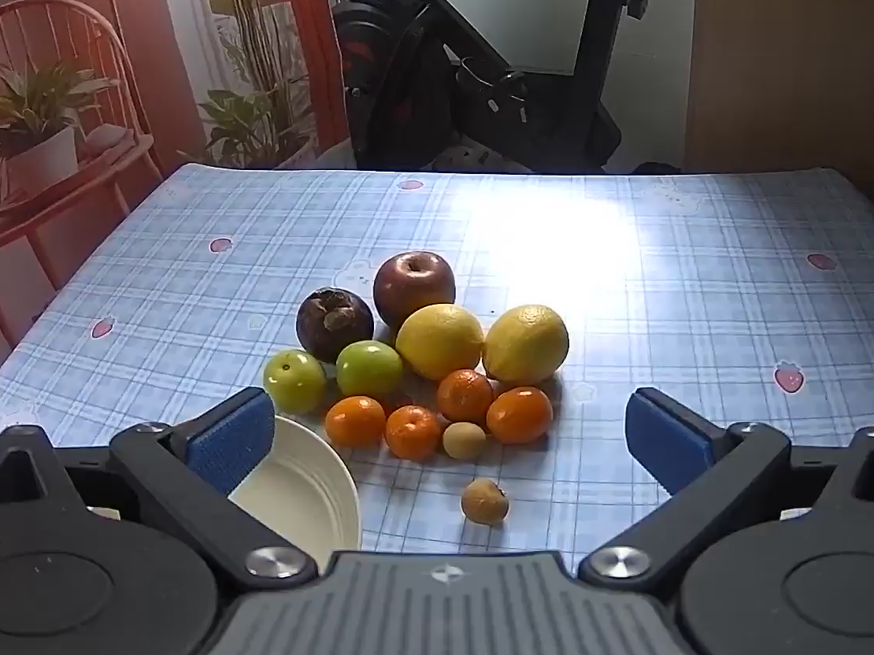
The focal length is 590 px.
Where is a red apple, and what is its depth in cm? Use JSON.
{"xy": [409, 281], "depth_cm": 44.3}
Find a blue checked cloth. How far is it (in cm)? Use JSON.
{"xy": [772, 299], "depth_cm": 44.9}
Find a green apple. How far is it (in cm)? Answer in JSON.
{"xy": [295, 384], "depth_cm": 39.6}
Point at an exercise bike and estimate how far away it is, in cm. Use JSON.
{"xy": [422, 79], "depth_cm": 133.3}
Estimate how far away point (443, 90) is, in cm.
133.5
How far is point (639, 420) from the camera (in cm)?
12.2
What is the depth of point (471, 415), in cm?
37.9
